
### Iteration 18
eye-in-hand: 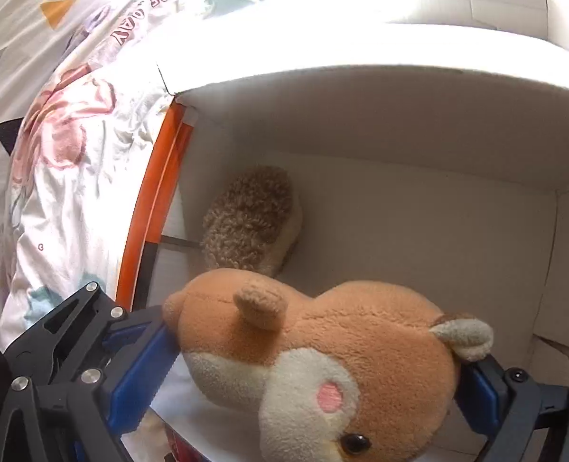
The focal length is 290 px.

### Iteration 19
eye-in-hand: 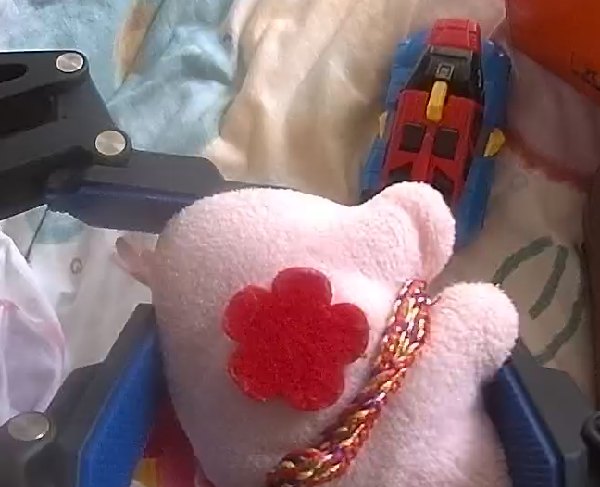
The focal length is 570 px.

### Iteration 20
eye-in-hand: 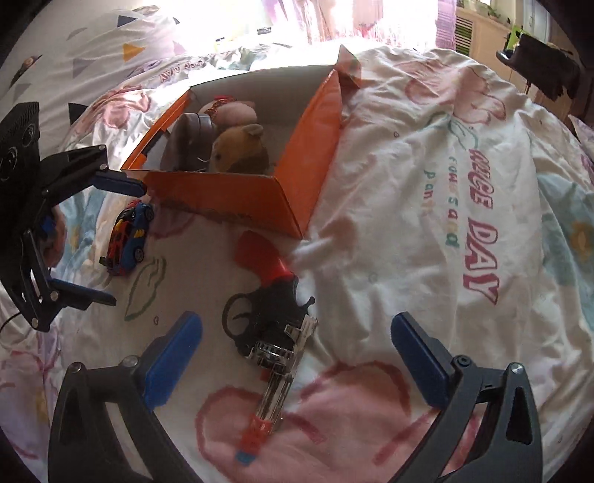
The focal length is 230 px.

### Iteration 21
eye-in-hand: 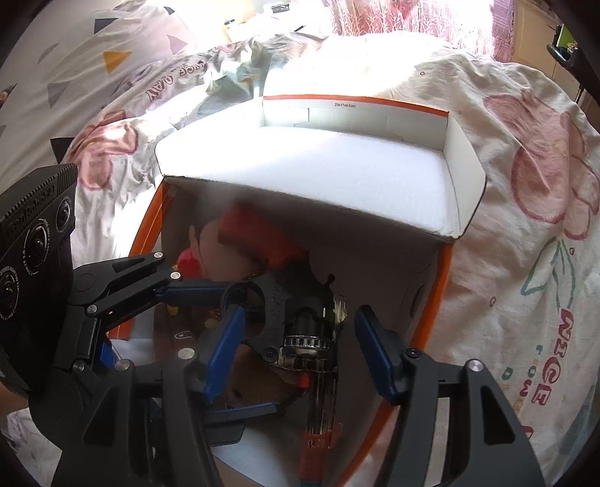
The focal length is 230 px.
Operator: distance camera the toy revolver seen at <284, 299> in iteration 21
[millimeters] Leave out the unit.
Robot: 130
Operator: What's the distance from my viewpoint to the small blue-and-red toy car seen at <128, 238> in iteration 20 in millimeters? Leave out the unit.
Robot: 240
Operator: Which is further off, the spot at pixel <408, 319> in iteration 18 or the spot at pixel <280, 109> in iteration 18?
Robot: spot at pixel <280, 109> in iteration 18
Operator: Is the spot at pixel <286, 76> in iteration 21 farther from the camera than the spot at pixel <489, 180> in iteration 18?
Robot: yes
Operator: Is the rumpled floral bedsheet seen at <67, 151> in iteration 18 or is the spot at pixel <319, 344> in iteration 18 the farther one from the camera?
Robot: rumpled floral bedsheet seen at <67, 151> in iteration 18
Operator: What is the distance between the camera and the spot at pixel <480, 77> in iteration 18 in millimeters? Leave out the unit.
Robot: 86
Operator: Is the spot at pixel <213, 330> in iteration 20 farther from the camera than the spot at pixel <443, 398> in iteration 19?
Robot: yes
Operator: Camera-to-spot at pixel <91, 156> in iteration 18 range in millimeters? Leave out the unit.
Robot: 332
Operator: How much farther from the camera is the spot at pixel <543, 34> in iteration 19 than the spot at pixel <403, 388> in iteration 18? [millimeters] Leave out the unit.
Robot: 160
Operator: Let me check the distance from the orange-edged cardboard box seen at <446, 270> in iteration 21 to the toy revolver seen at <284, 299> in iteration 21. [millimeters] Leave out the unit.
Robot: 88
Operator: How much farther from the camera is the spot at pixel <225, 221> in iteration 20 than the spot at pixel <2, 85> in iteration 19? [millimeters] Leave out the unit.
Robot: 130
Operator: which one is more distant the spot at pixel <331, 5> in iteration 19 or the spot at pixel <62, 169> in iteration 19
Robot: spot at pixel <331, 5> in iteration 19
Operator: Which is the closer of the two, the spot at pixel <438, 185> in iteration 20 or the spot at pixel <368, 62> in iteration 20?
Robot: spot at pixel <438, 185> in iteration 20
